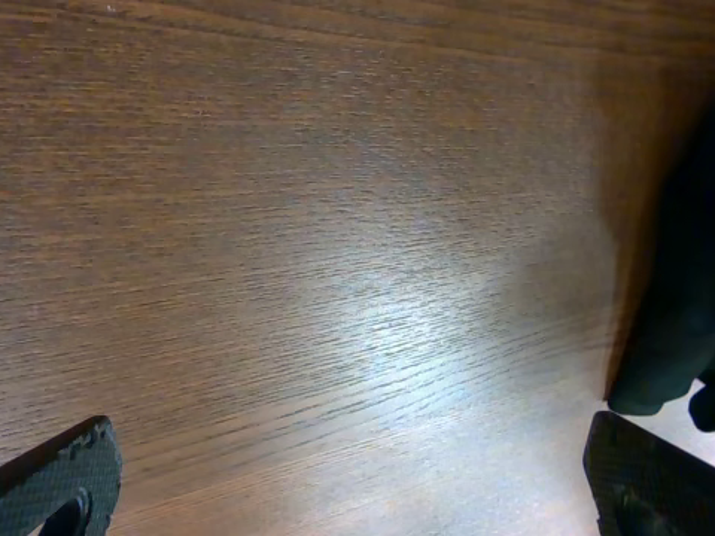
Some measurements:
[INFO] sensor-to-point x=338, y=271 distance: 7.2in
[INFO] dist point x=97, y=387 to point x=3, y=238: 2.3in
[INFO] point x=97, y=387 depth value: 6.4in
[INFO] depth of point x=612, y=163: 8.8in
